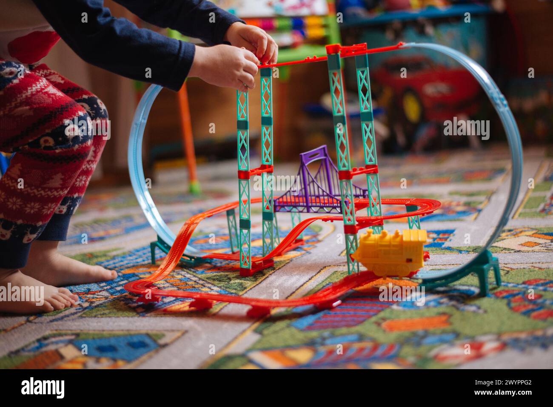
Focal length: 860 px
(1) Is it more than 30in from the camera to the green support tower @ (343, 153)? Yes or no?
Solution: Yes
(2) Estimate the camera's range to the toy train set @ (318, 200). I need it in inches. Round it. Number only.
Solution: 51
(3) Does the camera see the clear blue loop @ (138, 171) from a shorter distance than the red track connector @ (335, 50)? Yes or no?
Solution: No
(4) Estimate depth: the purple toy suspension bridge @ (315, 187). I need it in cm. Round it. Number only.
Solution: 131
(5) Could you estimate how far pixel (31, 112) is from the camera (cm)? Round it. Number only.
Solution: 112
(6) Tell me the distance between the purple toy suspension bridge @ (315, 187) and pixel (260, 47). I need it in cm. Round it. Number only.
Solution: 24
